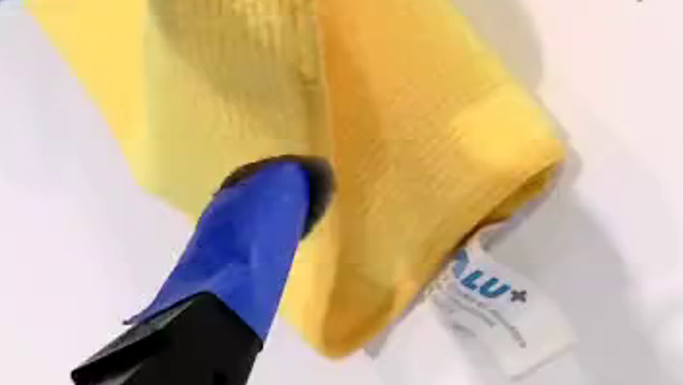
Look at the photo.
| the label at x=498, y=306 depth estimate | 7.5 inches |
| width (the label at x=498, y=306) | 1.1 inches |
